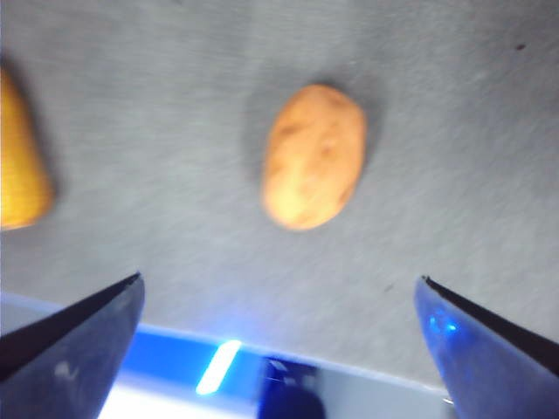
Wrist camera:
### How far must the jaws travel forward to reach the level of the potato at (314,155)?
Approx. 0.132 m.

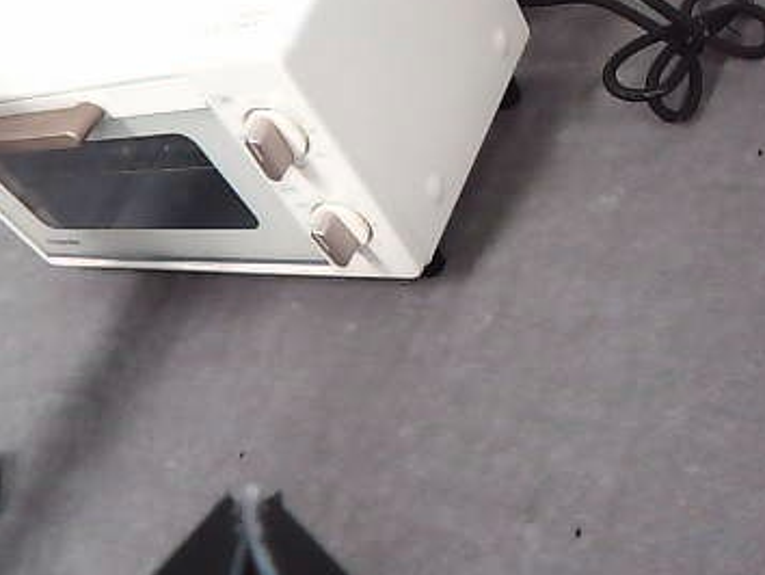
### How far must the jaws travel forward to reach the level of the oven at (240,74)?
Approx. 0.359 m.

